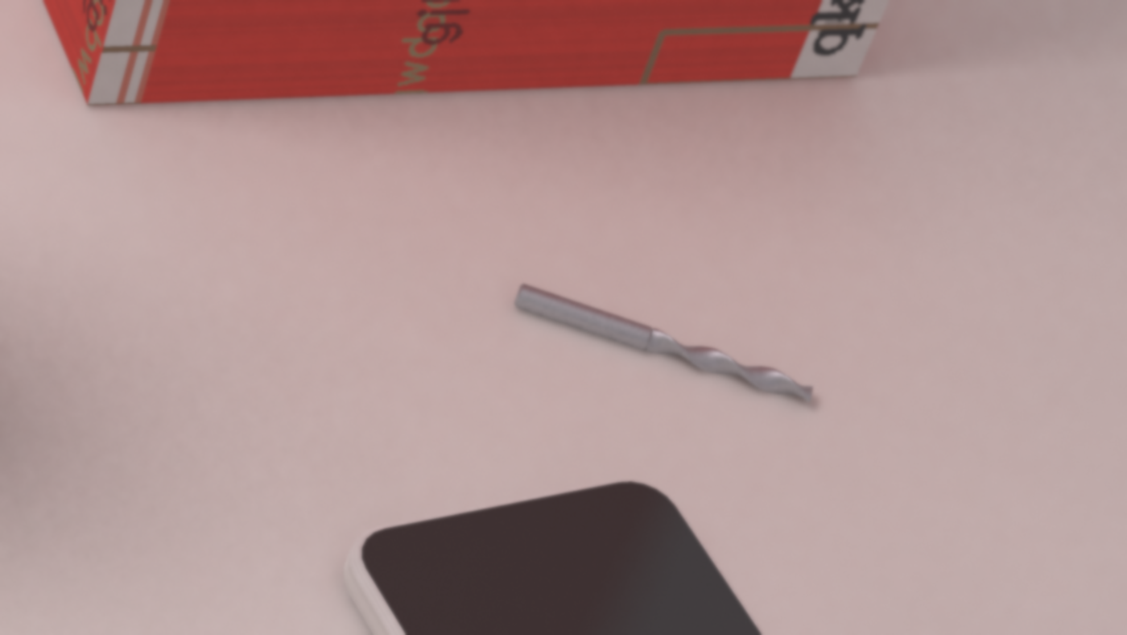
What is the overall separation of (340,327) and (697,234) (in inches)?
3.83

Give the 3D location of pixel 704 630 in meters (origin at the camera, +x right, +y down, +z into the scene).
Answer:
(0.028, 0.062, 0.813)

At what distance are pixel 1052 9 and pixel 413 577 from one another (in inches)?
11.62

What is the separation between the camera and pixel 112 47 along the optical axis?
878 mm

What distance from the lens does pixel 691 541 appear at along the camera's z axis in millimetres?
831

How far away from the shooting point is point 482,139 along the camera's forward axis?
0.919 m

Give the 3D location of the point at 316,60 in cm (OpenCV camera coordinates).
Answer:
(-5.4, -5.7, 90.3)

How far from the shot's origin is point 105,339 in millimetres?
837

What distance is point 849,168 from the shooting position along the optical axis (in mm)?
949

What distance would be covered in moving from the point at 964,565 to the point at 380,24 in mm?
176

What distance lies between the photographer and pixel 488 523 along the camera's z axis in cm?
81.8

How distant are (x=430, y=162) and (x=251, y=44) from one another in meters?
0.048

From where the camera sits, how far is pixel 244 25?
2.911 feet

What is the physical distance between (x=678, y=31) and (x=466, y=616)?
0.637 feet

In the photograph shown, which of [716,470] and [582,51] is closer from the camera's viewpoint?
[716,470]

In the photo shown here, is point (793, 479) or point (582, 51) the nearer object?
point (793, 479)

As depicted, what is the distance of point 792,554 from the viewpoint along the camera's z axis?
0.849 metres

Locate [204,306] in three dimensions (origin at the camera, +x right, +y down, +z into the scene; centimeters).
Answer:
(-7.5, -0.2, 85.3)

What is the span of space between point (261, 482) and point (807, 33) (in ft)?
0.676

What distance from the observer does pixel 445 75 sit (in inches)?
36.30
